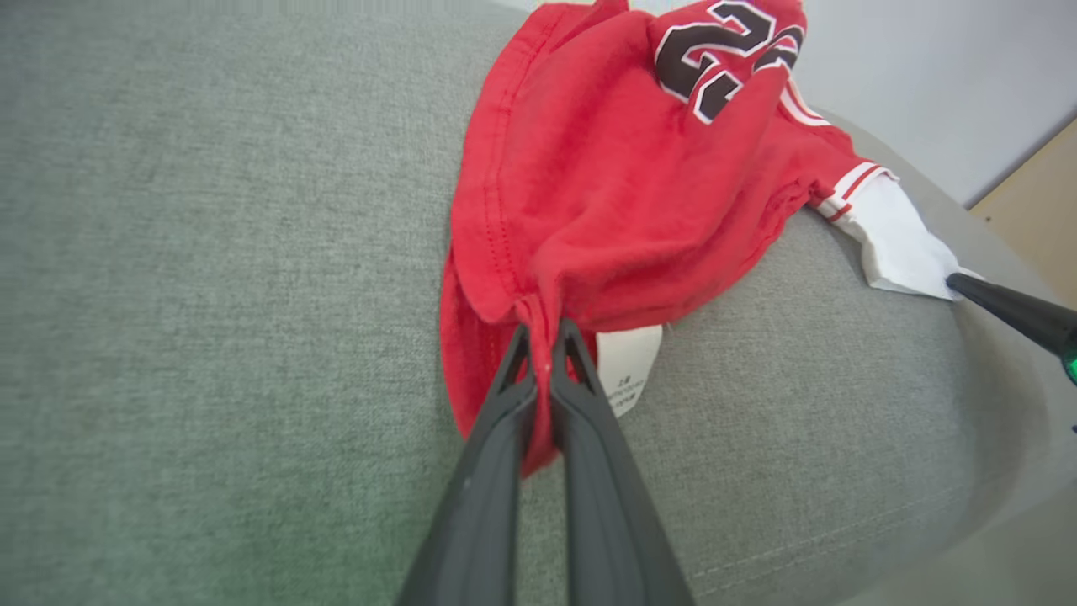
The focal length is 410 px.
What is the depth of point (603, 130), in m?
0.185
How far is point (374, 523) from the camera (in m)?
0.092
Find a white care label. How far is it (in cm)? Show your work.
Pixel: (627, 371)
Edge pixels: (629, 331), (631, 408)
Span in the image = √((631 - 629)² + (408 - 331)²) = 77 px
Actual span ≈ 2.5 cm
Distance from the camera = focal length × actual span / span in the image = 410 × 2.5 / 77 = 13.3 cm
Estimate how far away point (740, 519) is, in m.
0.128
